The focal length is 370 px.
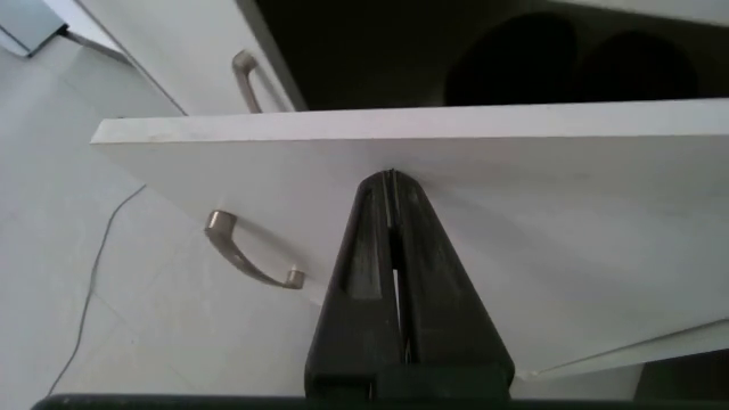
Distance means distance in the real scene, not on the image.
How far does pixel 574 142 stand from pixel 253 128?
0.119 m

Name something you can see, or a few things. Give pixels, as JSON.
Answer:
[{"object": "door handle", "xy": [237, 255]}]

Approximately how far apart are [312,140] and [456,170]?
2.25 inches

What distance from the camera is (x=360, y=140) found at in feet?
0.461

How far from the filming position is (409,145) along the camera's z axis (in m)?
0.137

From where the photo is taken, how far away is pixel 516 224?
0.174 m

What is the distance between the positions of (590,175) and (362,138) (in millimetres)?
84

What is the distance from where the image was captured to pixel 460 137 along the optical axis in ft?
0.418

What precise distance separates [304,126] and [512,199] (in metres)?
0.091

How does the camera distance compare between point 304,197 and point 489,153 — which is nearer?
point 489,153

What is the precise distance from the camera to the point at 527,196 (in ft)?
0.497

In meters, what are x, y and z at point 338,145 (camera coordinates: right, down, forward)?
(-0.009, -0.023, 0.145)

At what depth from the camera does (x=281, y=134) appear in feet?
0.490

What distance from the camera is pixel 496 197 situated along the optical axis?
0.156 metres

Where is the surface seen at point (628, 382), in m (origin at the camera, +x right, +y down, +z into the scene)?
(0.502, 0.335, 0.694)

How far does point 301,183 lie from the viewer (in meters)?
0.178

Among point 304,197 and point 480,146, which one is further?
point 304,197

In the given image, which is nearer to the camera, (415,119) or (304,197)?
(415,119)
